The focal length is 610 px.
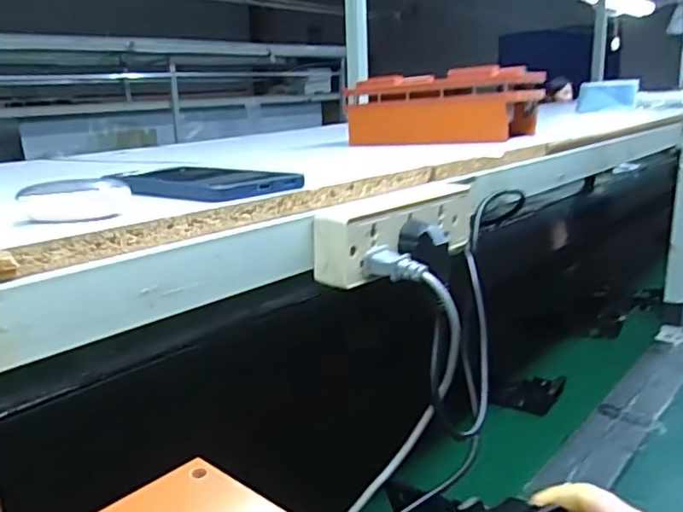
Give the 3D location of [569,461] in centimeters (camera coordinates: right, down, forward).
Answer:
(33.6, 30.3, 92.2)

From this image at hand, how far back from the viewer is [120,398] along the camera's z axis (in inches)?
49.05

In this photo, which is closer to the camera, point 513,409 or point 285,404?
point 513,409

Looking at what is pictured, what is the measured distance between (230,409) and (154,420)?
19.1 cm

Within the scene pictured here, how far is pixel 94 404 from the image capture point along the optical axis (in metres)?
1.197

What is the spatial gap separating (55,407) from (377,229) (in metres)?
0.946

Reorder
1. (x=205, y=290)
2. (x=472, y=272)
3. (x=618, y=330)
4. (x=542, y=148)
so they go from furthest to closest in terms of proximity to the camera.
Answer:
(x=618, y=330) > (x=542, y=148) > (x=472, y=272) > (x=205, y=290)

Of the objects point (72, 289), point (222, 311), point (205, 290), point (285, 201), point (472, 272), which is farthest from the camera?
point (222, 311)

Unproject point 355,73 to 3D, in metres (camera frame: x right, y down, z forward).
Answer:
(0.039, -0.522, 1.740)

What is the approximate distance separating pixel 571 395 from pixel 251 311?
0.961m

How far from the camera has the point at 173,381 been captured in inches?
52.96

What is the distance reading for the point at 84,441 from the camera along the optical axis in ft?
3.859

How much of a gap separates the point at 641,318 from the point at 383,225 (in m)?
1.251

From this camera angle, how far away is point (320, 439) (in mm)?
1494

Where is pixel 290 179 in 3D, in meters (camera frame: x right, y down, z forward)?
(-0.035, -0.053, 0.416)

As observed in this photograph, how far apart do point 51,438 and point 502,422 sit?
827mm

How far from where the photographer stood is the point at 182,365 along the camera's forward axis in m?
1.363

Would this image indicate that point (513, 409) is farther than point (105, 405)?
No

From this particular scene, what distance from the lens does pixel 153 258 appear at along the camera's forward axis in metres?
0.326

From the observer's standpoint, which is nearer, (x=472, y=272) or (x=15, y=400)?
(x=472, y=272)

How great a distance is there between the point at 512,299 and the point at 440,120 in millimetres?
959

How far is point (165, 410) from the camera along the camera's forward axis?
1325mm

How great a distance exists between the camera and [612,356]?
4.119 feet
